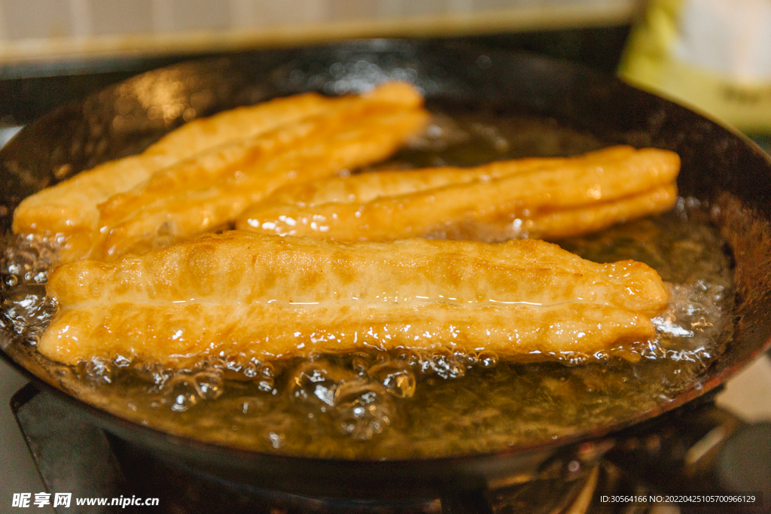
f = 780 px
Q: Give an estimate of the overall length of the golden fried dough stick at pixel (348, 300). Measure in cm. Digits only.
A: 21.5
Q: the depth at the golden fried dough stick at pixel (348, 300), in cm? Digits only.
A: 27.7
